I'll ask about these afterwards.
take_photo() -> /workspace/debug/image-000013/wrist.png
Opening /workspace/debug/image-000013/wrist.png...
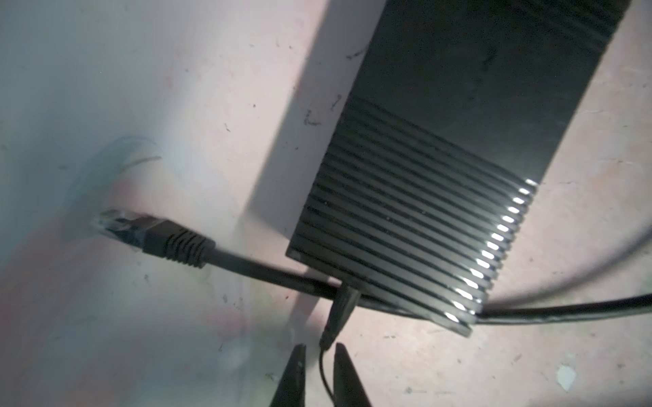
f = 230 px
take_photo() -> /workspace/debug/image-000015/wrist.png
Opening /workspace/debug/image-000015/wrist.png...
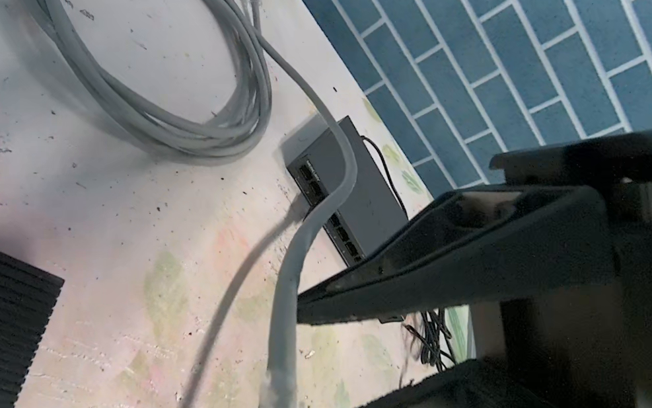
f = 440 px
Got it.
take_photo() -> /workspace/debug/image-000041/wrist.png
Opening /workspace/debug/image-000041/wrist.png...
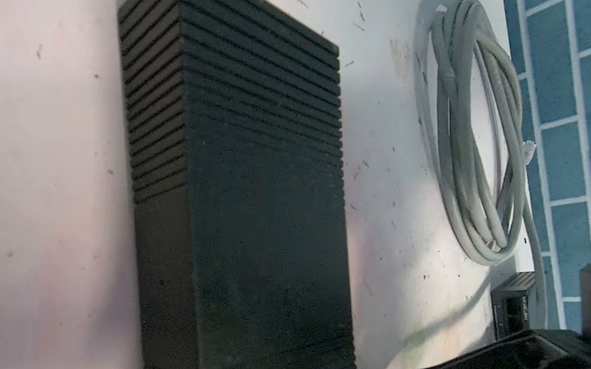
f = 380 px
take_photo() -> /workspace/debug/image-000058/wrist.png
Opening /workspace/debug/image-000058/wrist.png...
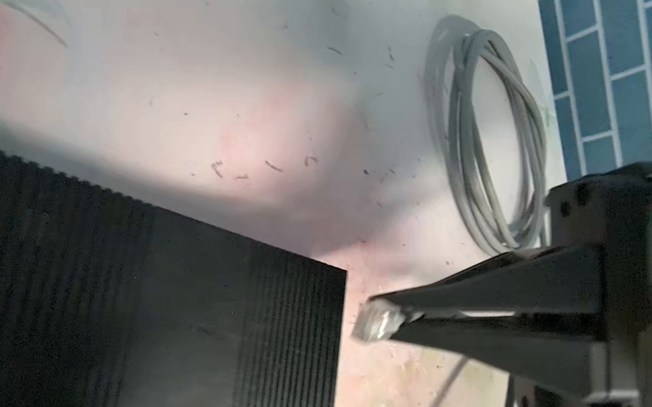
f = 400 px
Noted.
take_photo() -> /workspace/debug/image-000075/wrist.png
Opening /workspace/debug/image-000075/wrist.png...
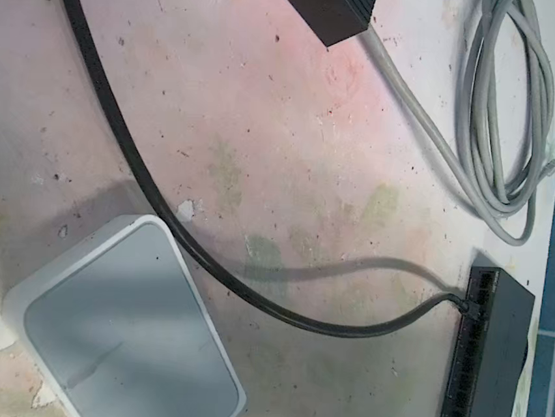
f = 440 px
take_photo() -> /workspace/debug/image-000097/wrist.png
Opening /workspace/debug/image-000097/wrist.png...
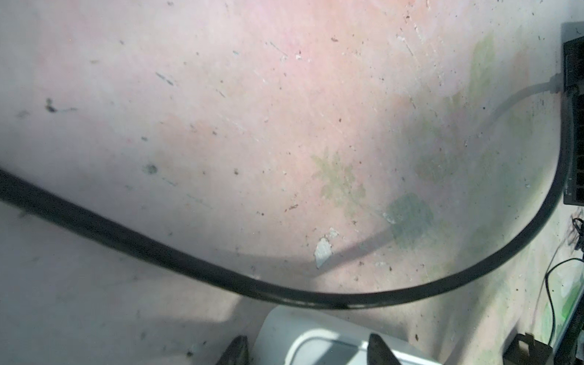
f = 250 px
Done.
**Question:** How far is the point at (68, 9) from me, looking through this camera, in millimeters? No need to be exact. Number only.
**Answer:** 73

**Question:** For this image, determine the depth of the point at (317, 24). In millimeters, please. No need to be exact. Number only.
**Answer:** 108

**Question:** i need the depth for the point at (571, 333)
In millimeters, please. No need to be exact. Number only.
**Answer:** 296

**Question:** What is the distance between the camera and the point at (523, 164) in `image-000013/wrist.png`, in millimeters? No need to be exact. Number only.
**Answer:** 73

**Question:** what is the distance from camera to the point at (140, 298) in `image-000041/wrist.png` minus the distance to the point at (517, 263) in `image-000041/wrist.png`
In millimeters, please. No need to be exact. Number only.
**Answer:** -342

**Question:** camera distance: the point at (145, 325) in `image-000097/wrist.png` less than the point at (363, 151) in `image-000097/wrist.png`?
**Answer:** Yes.

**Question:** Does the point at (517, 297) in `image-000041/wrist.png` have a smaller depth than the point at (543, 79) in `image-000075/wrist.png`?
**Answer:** Yes.

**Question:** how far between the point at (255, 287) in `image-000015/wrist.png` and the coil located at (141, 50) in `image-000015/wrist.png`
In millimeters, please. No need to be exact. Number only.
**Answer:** 170

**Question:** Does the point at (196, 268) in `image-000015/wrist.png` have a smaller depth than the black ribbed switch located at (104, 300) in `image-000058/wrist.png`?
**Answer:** No.

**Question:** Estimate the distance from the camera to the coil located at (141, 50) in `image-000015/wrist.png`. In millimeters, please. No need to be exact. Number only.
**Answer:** 289

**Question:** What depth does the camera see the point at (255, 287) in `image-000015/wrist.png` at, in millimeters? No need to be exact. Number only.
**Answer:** 302

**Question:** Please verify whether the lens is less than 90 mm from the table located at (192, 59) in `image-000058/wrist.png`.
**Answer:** No.

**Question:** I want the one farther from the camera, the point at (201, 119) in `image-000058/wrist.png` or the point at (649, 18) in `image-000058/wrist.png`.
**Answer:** point at (649, 18) in `image-000058/wrist.png`

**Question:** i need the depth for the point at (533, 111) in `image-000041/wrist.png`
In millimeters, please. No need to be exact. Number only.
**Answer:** 566

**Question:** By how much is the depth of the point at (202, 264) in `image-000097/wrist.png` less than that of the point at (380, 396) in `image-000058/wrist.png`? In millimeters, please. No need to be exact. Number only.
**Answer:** 138

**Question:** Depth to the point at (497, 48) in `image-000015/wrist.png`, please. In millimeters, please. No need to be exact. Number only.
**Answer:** 552

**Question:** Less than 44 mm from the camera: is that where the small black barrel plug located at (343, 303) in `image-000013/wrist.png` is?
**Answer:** No.

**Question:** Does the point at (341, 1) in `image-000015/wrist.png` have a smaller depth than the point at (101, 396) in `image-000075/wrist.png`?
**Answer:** No.

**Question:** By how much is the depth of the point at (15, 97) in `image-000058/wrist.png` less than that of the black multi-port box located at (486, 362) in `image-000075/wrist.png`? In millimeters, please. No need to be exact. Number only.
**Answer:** 286

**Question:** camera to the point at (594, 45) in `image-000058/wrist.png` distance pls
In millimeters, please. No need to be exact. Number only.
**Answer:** 561

